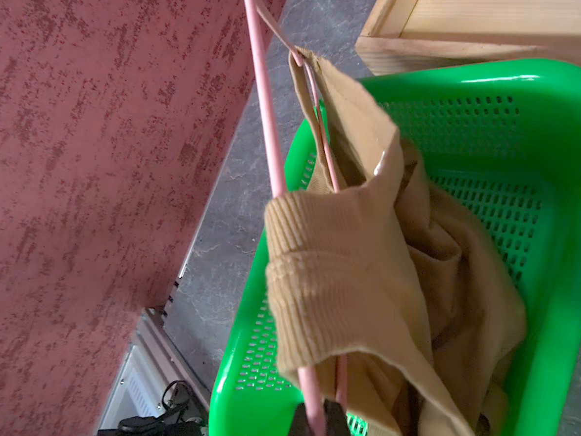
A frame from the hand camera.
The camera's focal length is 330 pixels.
What's the range from the camera to the surface at (538, 234)?
[1] 12.9 centimetres [2] 25.8 centimetres [3] 6.4 centimetres
-> 2
What's the range from the camera to the surface at (131, 235)?
[1] 64.8 centimetres [2] 115.2 centimetres [3] 204.6 centimetres [4] 36.5 centimetres
-> 1
What's the range from the camera to the surface at (44, 357)?
[1] 126.4 centimetres [2] 61.1 centimetres
-> 2
What's the range from the camera to the surface at (219, 246)?
[1] 29.3 centimetres [2] 57.4 centimetres
-> 2
What's the range from the camera to the surface at (51, 167)?
[1] 54.8 centimetres [2] 28.2 centimetres
-> 1
What's the range from the camera to the surface at (95, 172)?
[1] 29.3 centimetres [2] 58.5 centimetres [3] 14.7 centimetres
-> 2
